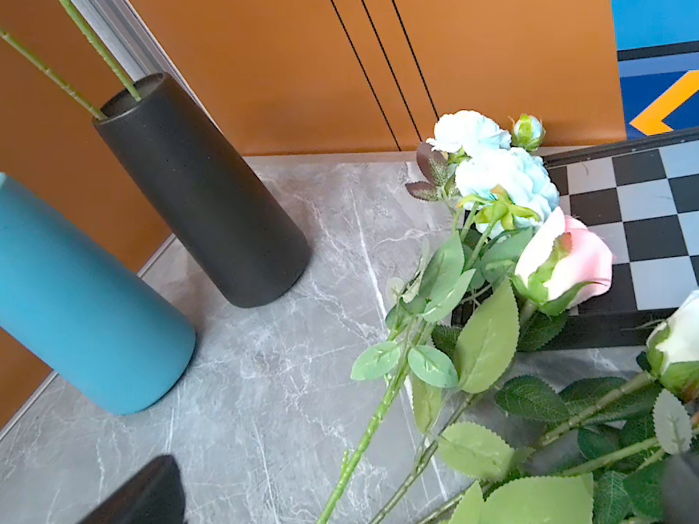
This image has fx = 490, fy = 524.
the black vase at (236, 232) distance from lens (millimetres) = 438
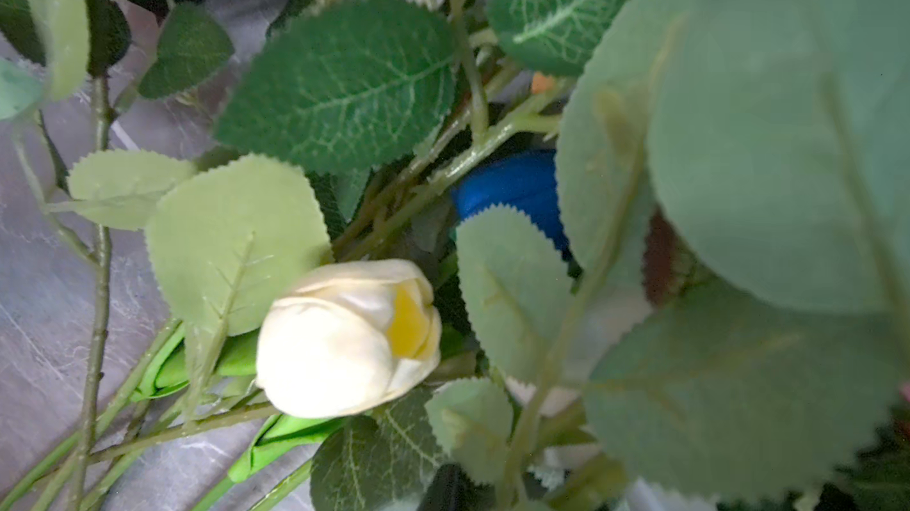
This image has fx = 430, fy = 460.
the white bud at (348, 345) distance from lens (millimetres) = 92
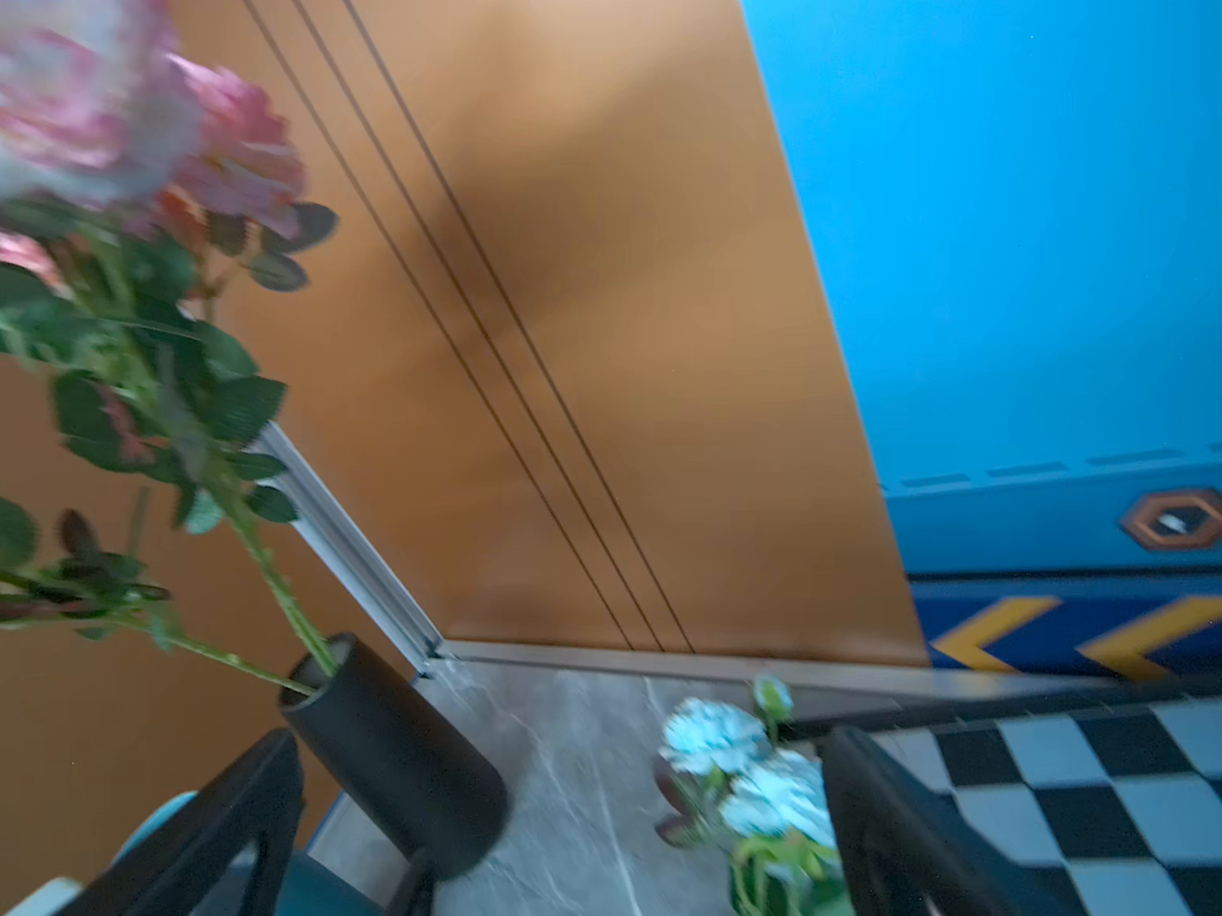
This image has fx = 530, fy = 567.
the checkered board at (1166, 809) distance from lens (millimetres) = 263
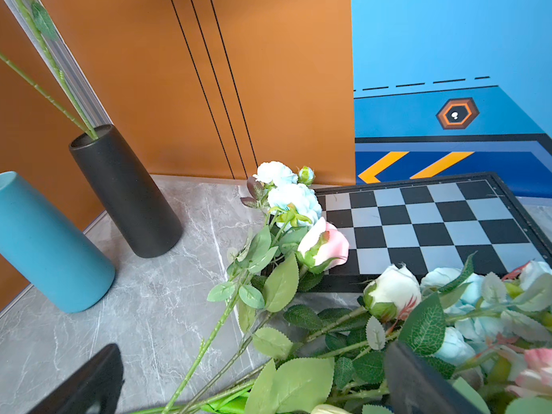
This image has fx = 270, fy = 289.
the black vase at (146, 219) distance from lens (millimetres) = 440
